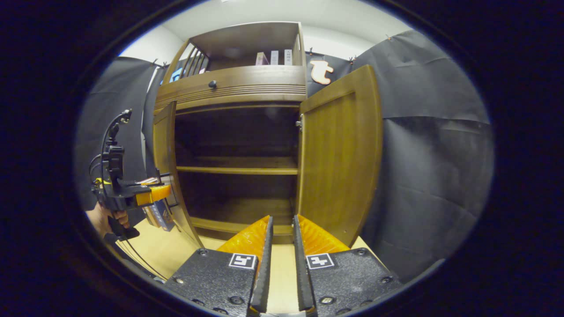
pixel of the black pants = Not visible
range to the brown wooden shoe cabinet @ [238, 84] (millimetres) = 336
